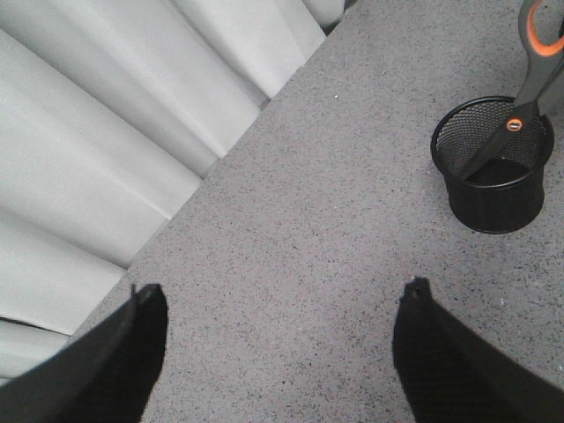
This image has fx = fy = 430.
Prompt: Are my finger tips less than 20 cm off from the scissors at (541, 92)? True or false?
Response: false

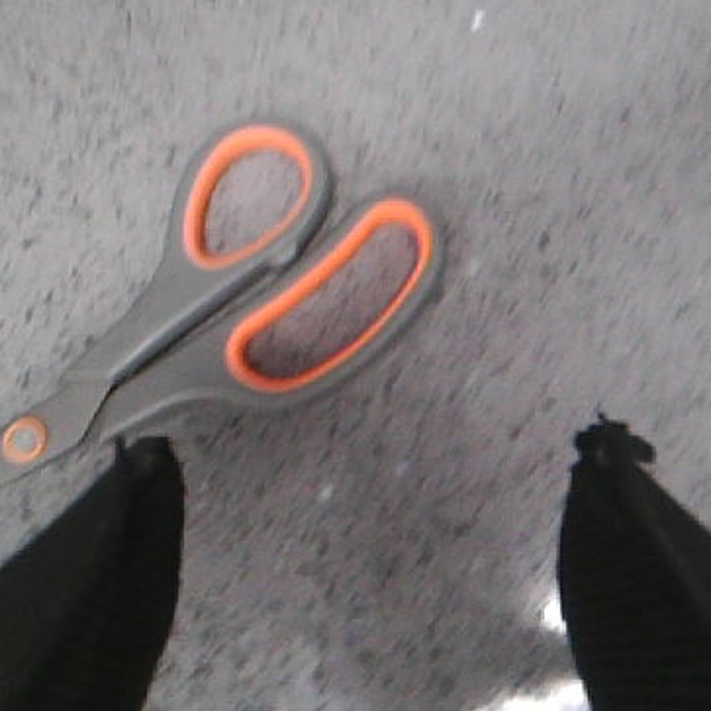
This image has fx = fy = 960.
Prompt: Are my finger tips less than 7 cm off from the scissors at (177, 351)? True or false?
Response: false

